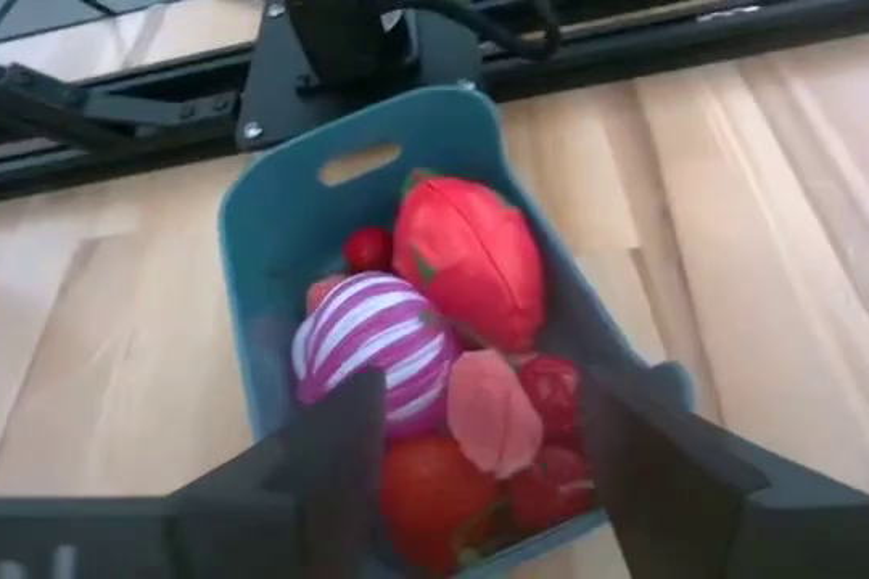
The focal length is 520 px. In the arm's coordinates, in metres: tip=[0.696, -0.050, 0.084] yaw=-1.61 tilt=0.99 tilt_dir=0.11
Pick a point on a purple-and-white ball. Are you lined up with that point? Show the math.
Purple-and-white ball: pixel (374, 327)
Spot straight below the gripper: (507, 433)
Offset right in the picture ≈ -0.034 m
Offset up in the picture ≈ 0.030 m
Picture right, in the arm's axes = (cos(yaw), sin(yaw)) = (cos(-1.61), sin(-1.61)) = (-0.039, -0.999)
Picture up, in the arm's axes = (-sin(yaw), cos(yaw)) = (0.999, -0.039)
Move = offset right · picture right + offset up · picture up = -0.034 · (-0.039, -0.999) + 0.030 · (0.999, -0.039) = (0.031, 0.033) m
Goal = tip + move = (0.696, -0.050) + (0.031, 0.033) = (0.727, -0.017) m
Distance to move = √(0.031² + 0.033²) = 0.045 m
Lined up (within 0.02 m)? 0.045 ≥ 0.02, so no
